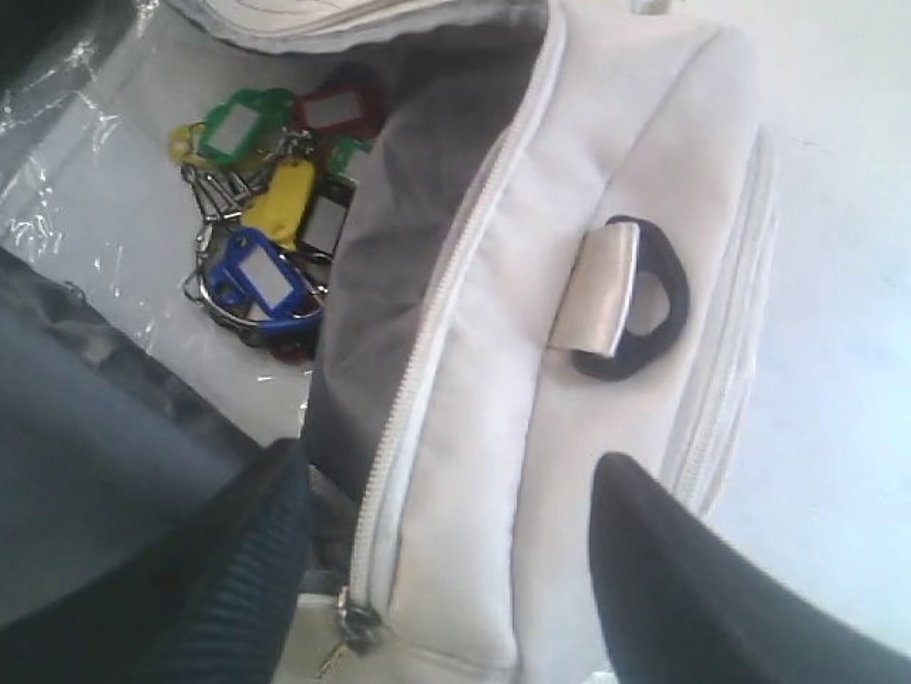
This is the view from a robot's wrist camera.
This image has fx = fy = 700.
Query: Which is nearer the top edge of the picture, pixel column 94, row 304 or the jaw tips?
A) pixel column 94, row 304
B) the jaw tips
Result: A
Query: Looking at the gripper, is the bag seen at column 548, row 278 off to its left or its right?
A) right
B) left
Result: A
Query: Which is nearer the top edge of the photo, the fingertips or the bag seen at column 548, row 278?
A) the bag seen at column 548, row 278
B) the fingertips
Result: A
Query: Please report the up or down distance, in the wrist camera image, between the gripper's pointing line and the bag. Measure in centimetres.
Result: Up by 0.9 cm
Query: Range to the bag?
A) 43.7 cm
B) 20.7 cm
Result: B
